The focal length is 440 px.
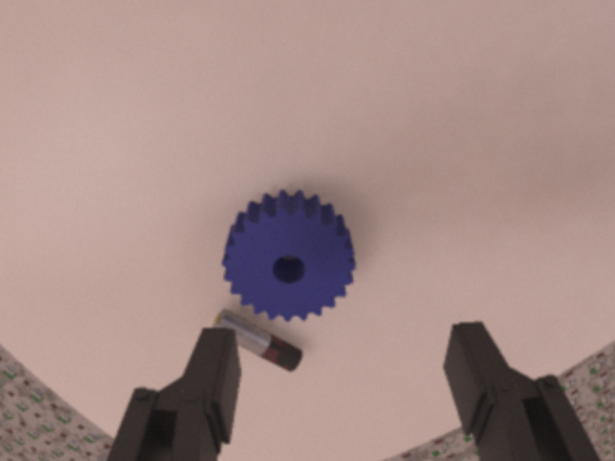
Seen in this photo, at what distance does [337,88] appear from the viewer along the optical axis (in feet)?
0.585

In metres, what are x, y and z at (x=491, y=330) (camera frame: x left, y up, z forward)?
(-0.109, -0.059, 0.242)

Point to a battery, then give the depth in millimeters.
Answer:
[260, 341], 224 millimeters

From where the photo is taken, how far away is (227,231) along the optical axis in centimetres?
20.8

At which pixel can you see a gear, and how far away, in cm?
(290,238), 18.7 cm

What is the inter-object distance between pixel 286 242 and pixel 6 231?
0.517 ft

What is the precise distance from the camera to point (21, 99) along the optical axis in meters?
0.173

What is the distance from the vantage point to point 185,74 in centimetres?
17.3

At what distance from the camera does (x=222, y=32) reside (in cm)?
16.6

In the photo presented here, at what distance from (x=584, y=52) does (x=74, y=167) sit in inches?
9.77

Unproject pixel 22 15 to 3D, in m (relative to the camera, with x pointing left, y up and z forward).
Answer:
(0.128, 0.098, 0.155)

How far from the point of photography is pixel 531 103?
0.181 meters

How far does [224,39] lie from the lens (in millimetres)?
167

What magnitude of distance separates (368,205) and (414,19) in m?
0.087

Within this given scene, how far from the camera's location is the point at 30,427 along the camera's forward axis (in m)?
1.687
